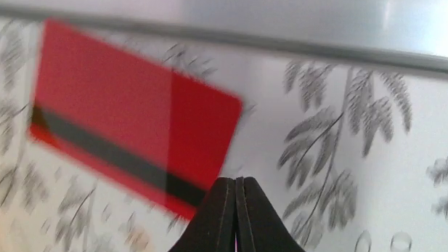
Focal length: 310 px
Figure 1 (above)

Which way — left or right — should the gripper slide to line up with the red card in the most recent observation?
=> Left.
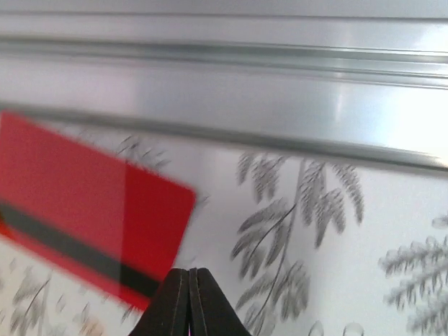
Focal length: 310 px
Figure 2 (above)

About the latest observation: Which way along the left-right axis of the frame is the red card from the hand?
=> Left.
